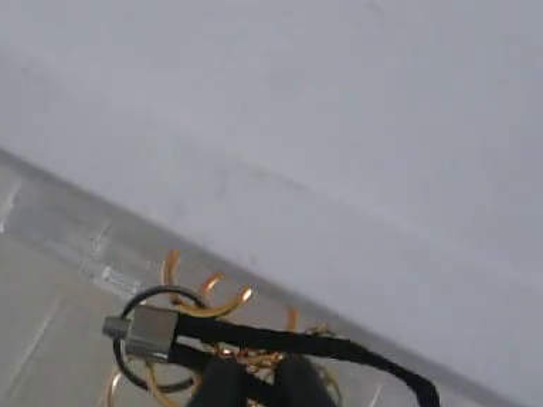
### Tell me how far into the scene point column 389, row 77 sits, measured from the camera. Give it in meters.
About 0.139 meters.

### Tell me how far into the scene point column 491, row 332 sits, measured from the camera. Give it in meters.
About 0.122 meters.

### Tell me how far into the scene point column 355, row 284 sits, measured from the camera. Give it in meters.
About 0.125 meters.

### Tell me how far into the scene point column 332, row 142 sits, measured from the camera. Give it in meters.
About 0.135 meters.

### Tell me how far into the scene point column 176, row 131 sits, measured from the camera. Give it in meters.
About 0.137 meters.

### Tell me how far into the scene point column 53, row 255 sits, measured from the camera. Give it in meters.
About 0.382 meters.

